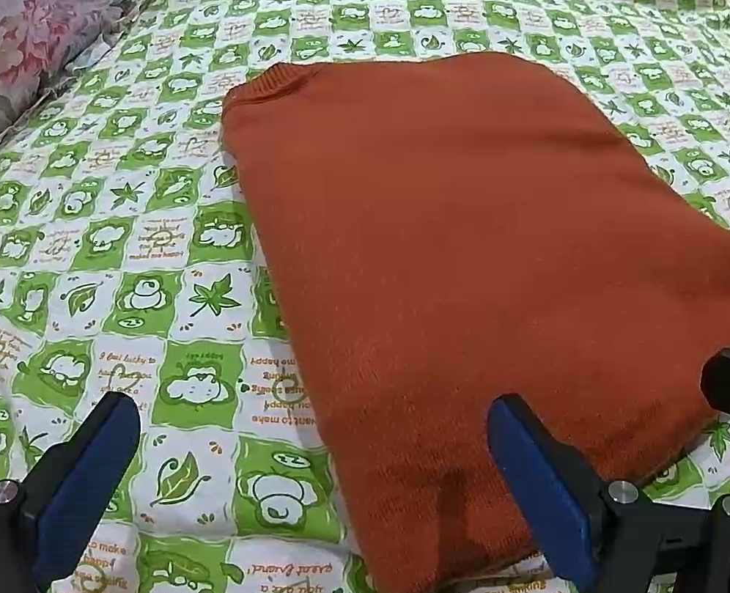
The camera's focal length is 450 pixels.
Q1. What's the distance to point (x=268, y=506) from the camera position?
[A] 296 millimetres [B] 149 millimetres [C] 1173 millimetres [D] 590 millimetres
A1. B

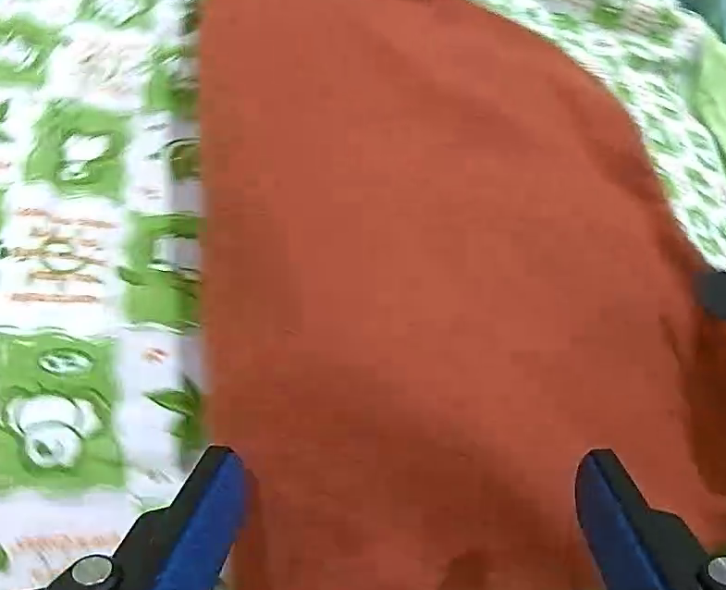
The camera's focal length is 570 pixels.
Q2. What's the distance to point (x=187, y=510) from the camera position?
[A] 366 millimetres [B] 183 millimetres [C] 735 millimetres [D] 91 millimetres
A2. D

